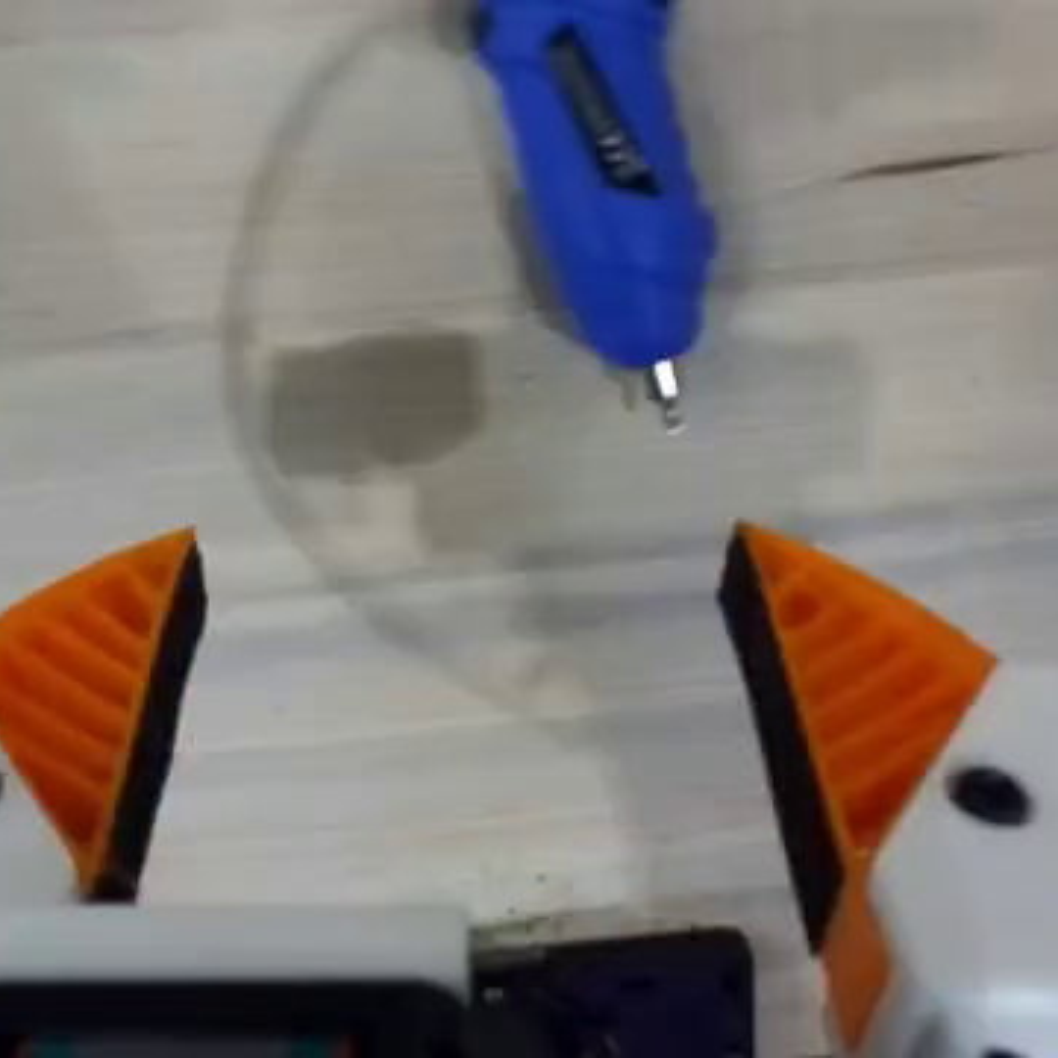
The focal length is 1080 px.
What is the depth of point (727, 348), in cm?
34.9
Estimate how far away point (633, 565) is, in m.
0.371
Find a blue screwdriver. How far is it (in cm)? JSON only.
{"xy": [571, 54], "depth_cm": 28.1}
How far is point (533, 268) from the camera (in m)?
0.340
